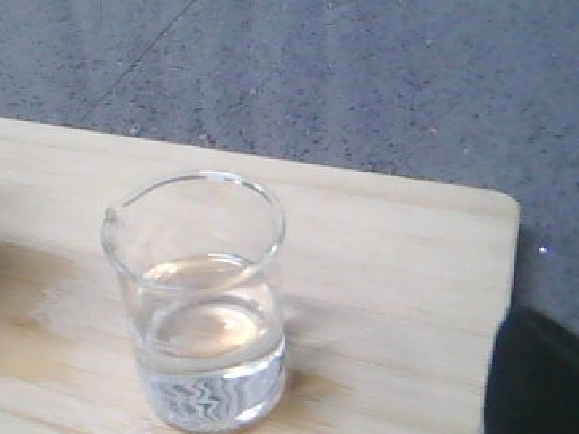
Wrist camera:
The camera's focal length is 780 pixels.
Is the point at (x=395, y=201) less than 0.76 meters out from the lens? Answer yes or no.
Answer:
Yes.
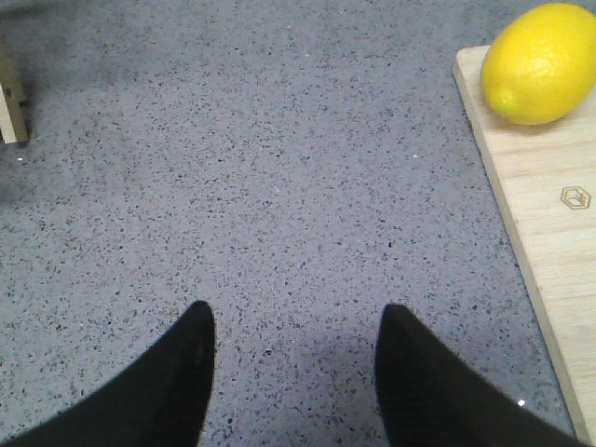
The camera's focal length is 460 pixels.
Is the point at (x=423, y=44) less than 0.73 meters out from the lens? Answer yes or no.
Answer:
Yes.
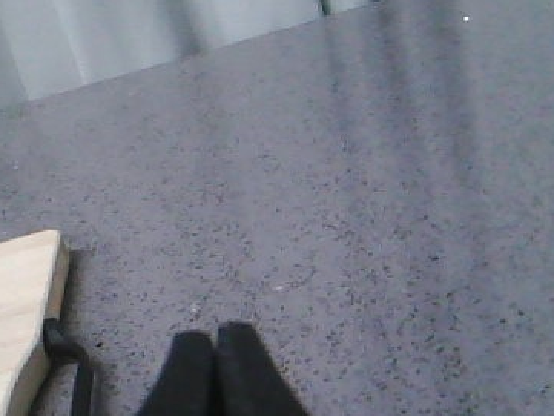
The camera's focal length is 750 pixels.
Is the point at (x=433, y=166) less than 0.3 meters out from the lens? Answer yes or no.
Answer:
No.
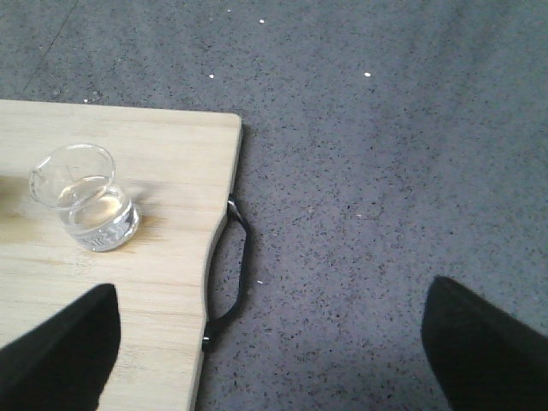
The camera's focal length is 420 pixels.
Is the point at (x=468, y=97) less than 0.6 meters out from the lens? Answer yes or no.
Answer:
Yes.
